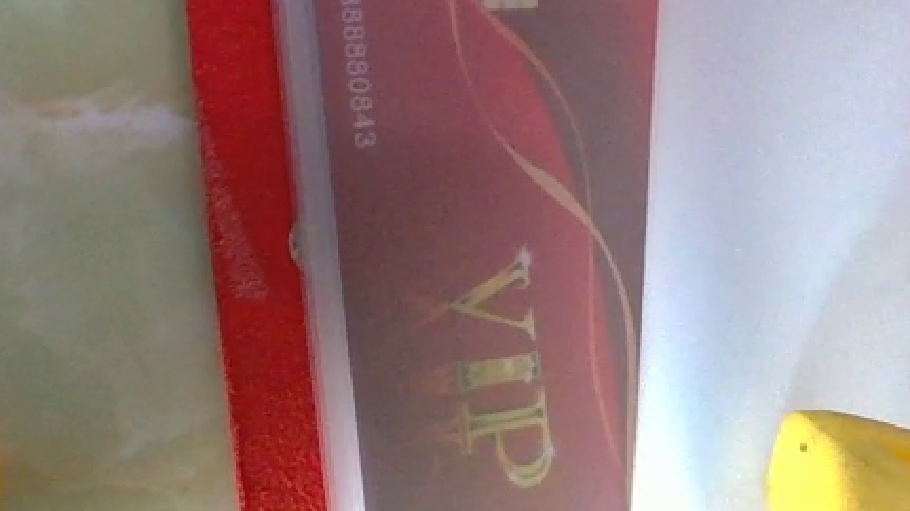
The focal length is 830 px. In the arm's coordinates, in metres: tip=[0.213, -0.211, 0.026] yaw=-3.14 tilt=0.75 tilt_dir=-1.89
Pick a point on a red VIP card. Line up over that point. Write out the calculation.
Red VIP card: at (478, 250)
Spot straight below the gripper: (358, 392)
Error right in the image ~ 0.015 m
Error up in the image ~ 0.018 m
Image right, in the arm's axes = (cos(yaw), sin(yaw)) = (cos(-3.14), sin(-3.14)) = (-1.000, -0.002)
Image up, in the arm's axes = (-sin(yaw), cos(yaw)) = (0.002, -1.000)
Move = error right * image right + error up * image up = 0.015 * (-1.000, -0.002) + 0.018 * (0.002, -1.000) = (-0.015, -0.018) m
Goal = tip + move = (0.213, -0.211) + (-0.015, -0.018) = (0.198, -0.229) m
Length of the move = sqrt((-0.015)**2 + (-0.018)**2) = 0.023 m
Lined up before the move (within 0.02 m)? 0.023 >= 0.02, so no
